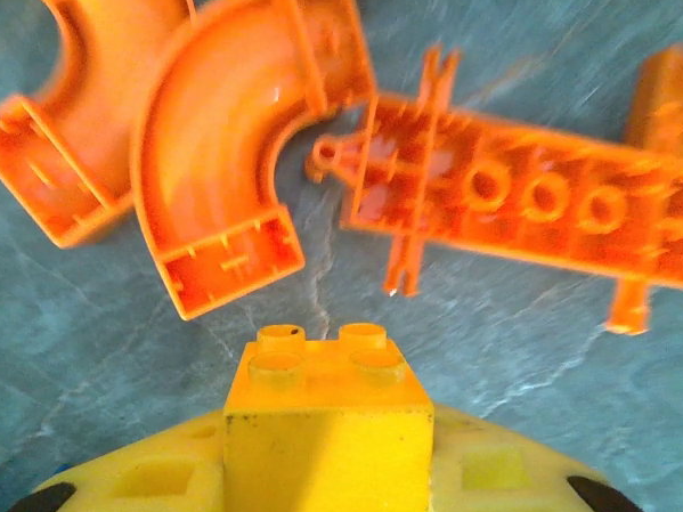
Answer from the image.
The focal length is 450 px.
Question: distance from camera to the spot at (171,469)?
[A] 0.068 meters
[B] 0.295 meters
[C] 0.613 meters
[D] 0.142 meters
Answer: [A] 0.068 meters

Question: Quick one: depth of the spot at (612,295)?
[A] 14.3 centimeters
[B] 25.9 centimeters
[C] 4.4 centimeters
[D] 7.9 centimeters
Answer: [A] 14.3 centimeters

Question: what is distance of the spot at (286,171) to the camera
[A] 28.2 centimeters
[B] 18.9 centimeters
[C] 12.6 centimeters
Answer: [C] 12.6 centimeters

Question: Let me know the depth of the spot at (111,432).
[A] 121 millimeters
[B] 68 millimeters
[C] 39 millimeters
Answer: [A] 121 millimeters

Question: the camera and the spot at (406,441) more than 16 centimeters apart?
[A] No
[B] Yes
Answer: [A] No

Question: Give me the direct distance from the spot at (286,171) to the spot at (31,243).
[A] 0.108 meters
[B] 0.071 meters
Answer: [B] 0.071 meters

